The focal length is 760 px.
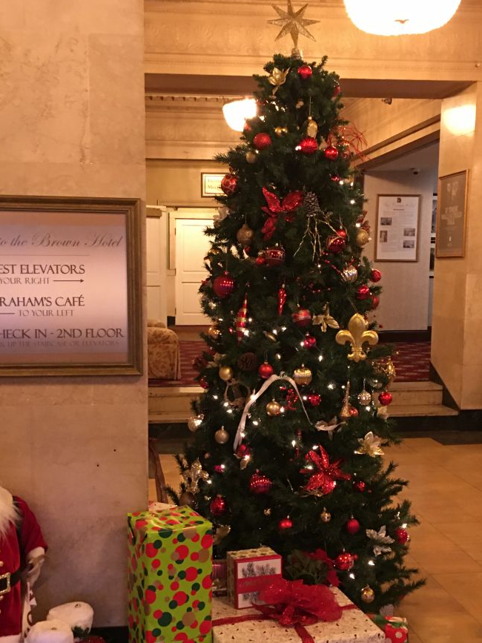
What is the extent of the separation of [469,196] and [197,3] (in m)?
2.80

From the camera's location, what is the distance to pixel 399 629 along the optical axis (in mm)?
2791

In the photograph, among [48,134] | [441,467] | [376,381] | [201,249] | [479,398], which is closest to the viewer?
[48,134]

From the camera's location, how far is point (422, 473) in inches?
213

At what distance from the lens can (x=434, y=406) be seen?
7047 mm

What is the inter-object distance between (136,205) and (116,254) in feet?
0.60

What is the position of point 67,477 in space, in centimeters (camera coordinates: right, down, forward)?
(-63, 56, 267)

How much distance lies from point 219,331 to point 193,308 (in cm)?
945

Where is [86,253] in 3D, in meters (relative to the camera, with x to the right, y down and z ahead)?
(-0.53, -0.23, 2.62)

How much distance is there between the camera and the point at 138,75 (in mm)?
2667

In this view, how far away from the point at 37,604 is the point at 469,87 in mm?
5735

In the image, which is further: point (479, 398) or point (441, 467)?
point (479, 398)

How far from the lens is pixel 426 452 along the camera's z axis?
19.9ft

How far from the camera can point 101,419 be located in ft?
8.82

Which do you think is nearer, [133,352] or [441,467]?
[133,352]

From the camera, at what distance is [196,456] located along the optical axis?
3.24 meters

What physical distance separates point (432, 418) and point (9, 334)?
16.6 ft

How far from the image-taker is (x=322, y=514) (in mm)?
2950

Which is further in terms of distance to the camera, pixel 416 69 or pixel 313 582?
pixel 416 69

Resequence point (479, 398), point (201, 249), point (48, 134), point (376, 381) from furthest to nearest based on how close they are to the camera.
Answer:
point (201, 249) → point (479, 398) → point (376, 381) → point (48, 134)

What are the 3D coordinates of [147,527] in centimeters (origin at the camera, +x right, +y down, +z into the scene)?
(-31, 68, 243)

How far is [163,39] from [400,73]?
1965 mm

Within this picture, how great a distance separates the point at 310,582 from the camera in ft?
9.08
